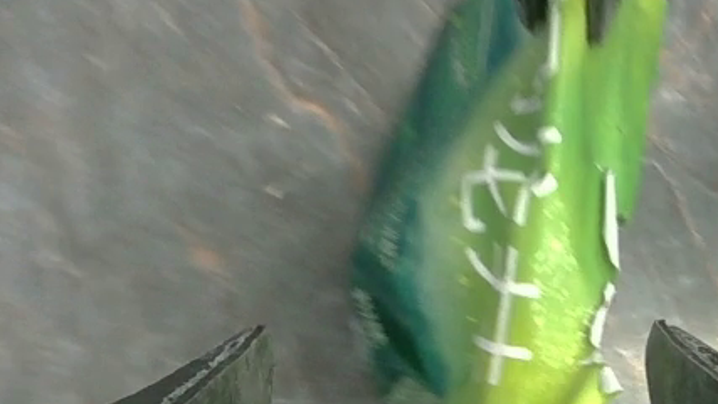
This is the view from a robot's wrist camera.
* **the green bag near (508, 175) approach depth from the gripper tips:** 0.09 meters.
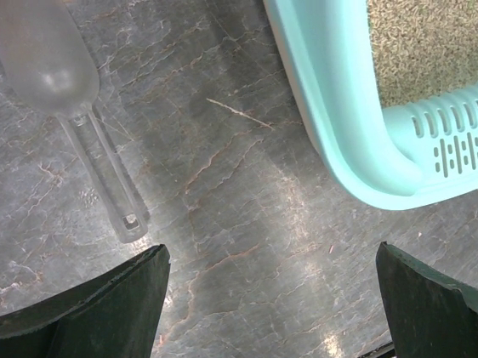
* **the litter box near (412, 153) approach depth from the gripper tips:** 0.13 meters.
